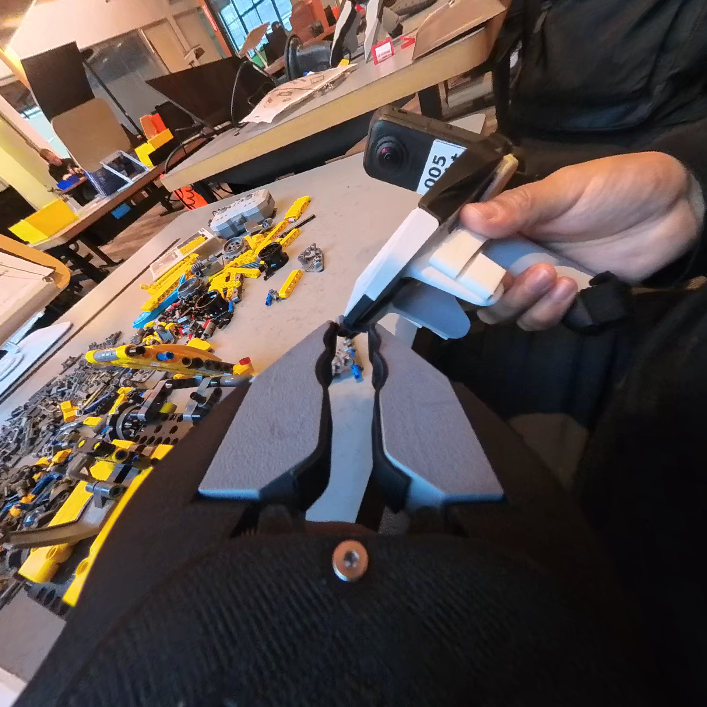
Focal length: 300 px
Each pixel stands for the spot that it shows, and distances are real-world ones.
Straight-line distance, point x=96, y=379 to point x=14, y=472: 10 cm.
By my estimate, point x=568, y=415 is 21 cm from the camera.
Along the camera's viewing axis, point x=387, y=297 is 16 cm out.
